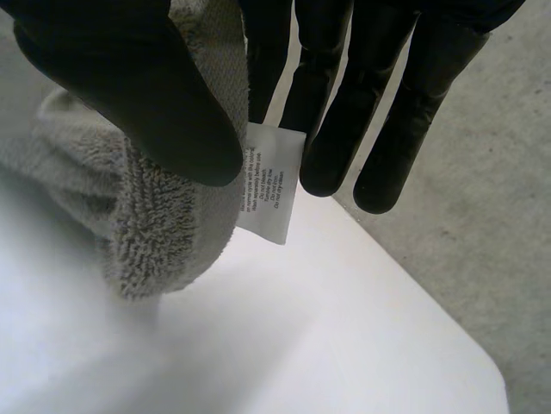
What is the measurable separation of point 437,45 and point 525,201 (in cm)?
60.2

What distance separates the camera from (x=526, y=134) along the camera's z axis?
1.805 feet

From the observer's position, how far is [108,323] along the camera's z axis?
0.238 meters

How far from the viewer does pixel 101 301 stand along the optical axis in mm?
246

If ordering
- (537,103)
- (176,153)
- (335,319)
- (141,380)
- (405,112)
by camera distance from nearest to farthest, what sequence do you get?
(176,153)
(405,112)
(141,380)
(335,319)
(537,103)

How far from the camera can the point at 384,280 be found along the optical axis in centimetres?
57.1

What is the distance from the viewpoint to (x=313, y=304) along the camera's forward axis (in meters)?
0.399

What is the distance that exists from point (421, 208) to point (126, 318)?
56.4 centimetres

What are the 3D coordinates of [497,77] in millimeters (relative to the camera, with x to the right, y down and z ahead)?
(374, -211, 559)

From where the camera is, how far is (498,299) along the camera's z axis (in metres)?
0.601

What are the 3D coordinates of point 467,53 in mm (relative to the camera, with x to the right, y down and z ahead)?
(56, -43, 95)

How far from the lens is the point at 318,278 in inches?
17.74

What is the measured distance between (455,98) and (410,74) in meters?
0.577

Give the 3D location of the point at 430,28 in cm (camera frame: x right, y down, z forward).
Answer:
(4.4, -4.9, 9.4)

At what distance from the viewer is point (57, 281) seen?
0.235m

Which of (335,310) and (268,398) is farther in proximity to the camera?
(335,310)

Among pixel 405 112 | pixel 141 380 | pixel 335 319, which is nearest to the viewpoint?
pixel 405 112

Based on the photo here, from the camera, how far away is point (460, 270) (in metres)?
0.626

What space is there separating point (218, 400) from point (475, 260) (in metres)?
0.550

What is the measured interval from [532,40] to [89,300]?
0.695 meters

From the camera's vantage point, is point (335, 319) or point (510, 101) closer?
point (335, 319)

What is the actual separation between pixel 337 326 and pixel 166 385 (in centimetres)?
22.4

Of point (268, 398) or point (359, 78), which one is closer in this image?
point (359, 78)
